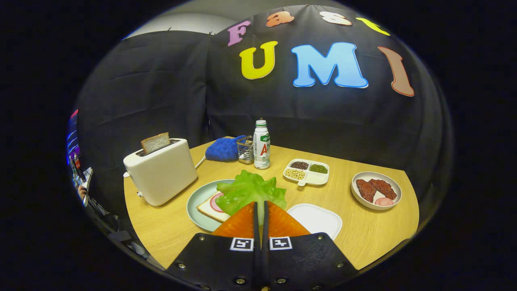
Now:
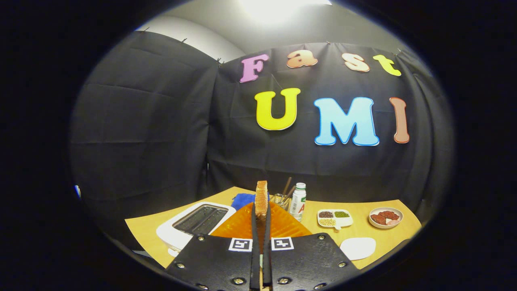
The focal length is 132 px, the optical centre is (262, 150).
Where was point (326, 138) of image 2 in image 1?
[304, 80]
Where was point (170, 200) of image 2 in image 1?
hidden
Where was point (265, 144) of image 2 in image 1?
[250, 93]
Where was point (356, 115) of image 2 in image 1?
[336, 57]
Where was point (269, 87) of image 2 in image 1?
[251, 44]
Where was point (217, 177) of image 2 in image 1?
[215, 130]
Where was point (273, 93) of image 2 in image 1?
[254, 49]
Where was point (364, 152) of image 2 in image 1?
[351, 94]
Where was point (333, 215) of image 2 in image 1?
[307, 167]
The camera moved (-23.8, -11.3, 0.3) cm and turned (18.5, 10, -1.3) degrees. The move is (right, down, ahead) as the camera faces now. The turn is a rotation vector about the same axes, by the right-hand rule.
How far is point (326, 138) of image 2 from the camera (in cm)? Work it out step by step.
Match in image 1: (304, 80)
Lens distortion: too large to triangulate
Depth by eye ≈ 64.9 cm
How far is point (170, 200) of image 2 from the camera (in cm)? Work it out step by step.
Match in image 1: hidden, so can't triangulate
Depth by eye ≈ 78.9 cm
